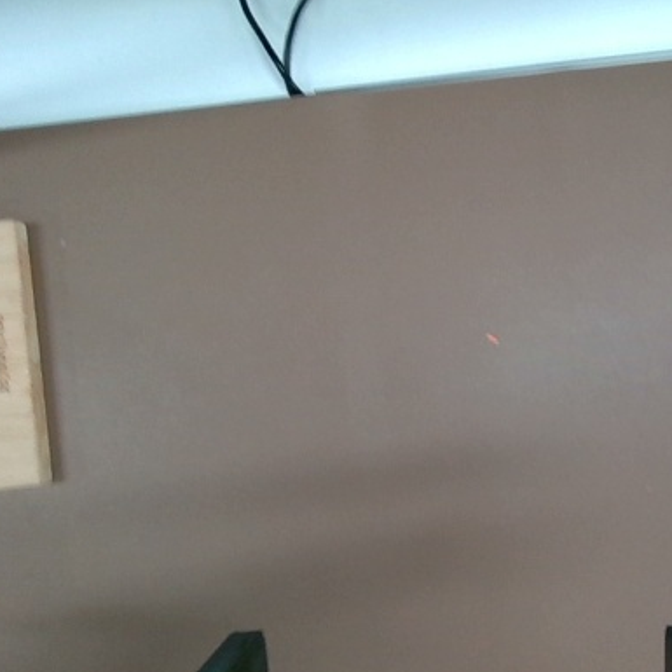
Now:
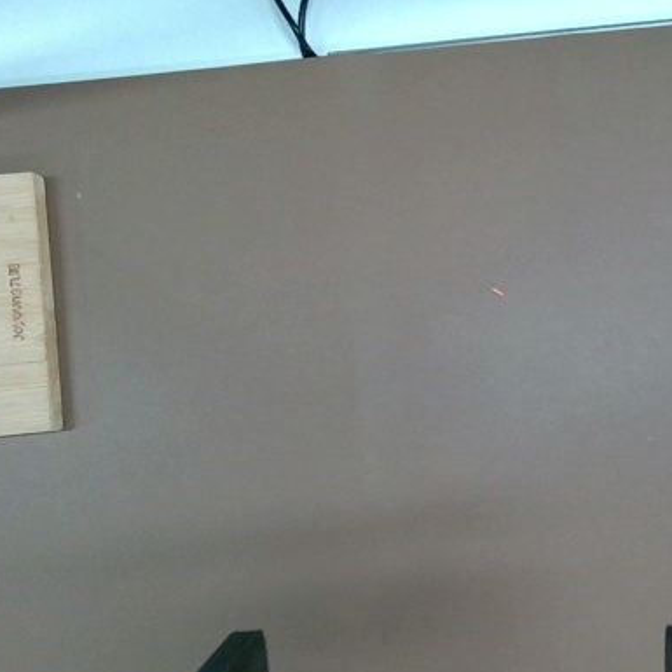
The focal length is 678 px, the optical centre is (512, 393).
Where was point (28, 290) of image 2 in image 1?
[13, 342]
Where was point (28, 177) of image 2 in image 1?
[10, 225]
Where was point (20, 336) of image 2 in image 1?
[5, 388]
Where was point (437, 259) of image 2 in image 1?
[430, 305]
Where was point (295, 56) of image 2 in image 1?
[281, 94]
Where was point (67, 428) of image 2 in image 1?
[56, 481]
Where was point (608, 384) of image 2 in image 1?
[606, 434]
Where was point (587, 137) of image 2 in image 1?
[584, 177]
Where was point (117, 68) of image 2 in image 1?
[99, 109]
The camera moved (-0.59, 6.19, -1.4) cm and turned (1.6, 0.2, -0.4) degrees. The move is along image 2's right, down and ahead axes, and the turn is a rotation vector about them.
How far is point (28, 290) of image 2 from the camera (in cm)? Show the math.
Match in image 1: (13, 342)
Lens distortion: too large to triangulate
Depth by eye ≈ 61.1 cm
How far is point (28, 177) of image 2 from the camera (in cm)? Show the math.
Match in image 1: (10, 225)
Lens distortion: too large to triangulate
Depth by eye ≈ 61.5 cm
